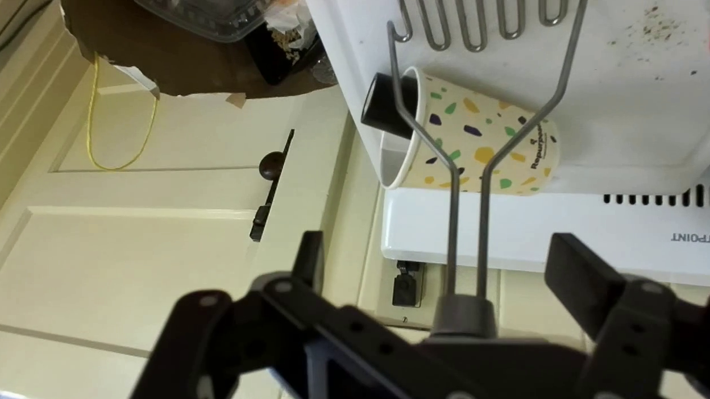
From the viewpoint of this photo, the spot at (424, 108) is 10 in away.
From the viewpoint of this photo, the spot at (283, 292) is 4 in away.
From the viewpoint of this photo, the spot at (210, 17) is 22 in away.
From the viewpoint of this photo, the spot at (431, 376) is 3 in away.
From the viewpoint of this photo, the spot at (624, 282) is 5 in away.
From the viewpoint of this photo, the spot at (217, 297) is 4 in away.
